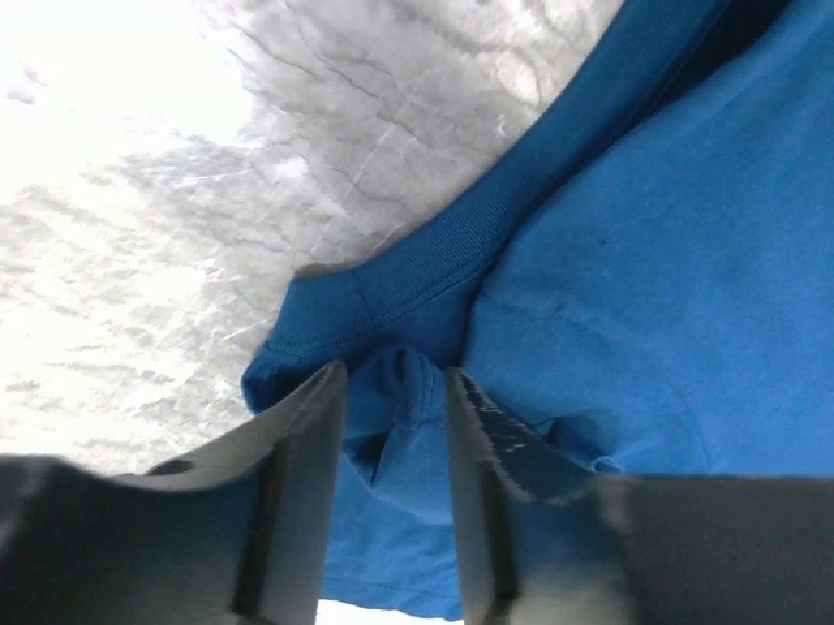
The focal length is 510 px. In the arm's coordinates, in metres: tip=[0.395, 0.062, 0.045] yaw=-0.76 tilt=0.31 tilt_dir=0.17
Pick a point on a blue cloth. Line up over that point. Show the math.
Blue cloth: at (649, 319)
Where the gripper would land: (386, 335)
Gap right in the image ≈ 0.094 m
Gap up in the image ≈ -0.006 m, after correcting for the viewing angle (in raw pixels, the point is above the landing spot)
Image right, in the arm's axes = (cos(yaw), sin(yaw)) = (cos(-0.76), sin(-0.76)) = (0.725, -0.689)
Image up, in the arm's axes = (-sin(yaw), cos(yaw)) = (0.689, 0.725)
Move = gap right × image right + gap up × image up = 0.094 × (0.725, -0.689) + (-0.006) × (0.689, 0.725) = (0.064, -0.069) m
Target = tip + move = (0.395, 0.062) + (0.064, -0.069) = (0.459, -0.007) m
Length of the move = √(0.064² + (-0.069)²) = 0.094 m
Lined up already (within 0.02 m)? 0.094 ≥ 0.02, so no
